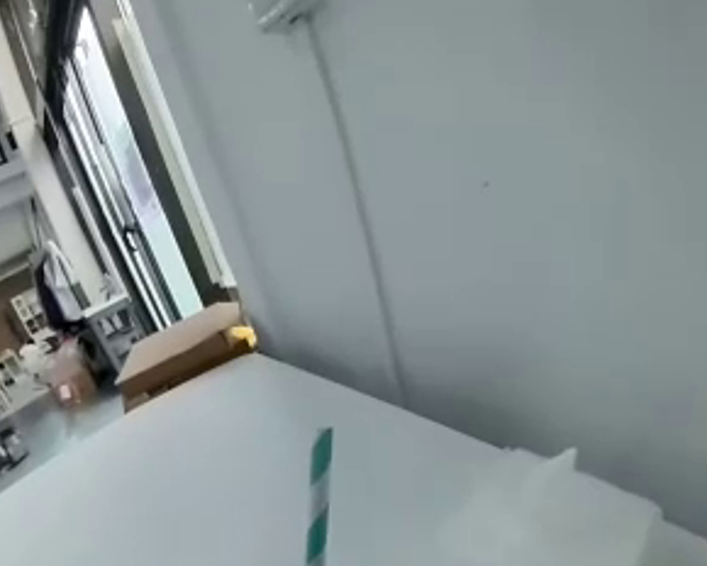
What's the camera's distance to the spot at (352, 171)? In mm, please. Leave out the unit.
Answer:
483
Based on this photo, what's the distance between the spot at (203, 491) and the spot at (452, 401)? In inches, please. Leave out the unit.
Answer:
13.4
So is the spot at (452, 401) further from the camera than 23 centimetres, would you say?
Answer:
yes
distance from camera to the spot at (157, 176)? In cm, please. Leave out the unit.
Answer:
150.7
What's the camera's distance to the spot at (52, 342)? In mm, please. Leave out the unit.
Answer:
3266
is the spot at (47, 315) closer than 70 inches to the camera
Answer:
no
